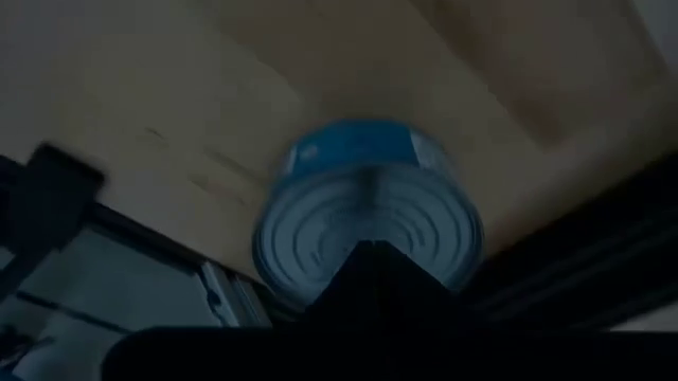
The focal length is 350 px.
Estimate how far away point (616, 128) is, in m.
0.12
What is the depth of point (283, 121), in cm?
12.5
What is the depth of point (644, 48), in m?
0.11
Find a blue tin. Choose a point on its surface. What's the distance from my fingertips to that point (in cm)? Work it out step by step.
Where the fingertips would meet: at (375, 251), depth ≈ 10.9 cm
Blue tin: at (366, 188), depth ≈ 10.4 cm
Forward = object depth − fingertip depth = 10.4 − 10.9 = -0.5 cm
Right of the fingertips ≈ -0.3 cm
Down from the fingertips ≈ -2.0 cm
Total distance = √(forward² + right² + down²) = √((-0.5)² + (-0.3)² + (-2.0)²) = 2.1 cm
